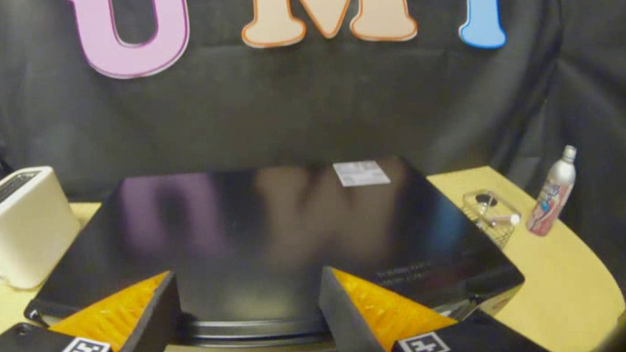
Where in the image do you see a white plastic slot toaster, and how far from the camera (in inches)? (18, 224), 10 in
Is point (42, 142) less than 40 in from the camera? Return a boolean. true
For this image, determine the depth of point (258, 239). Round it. about 8 in
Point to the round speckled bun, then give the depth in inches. not visible
